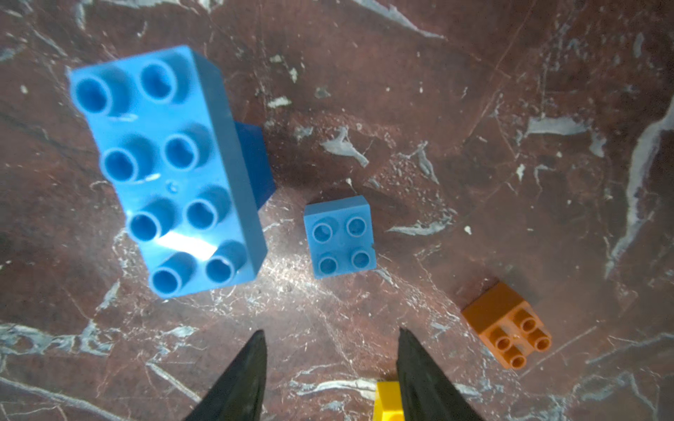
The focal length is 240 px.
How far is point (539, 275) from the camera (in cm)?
14.8
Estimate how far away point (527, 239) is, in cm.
14.2
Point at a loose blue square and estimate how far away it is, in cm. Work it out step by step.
Pixel: (341, 236)
Opposite edges: (308, 243), (372, 231)
Size in pixels = √((372 − 308)² + (243 − 231)²) = 65 px
Real size ≈ 3.2 cm
Distance = focal length × real size / size in pixels = 240 × 3.2 / 65 = 11.8 cm
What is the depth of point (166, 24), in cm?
10.7
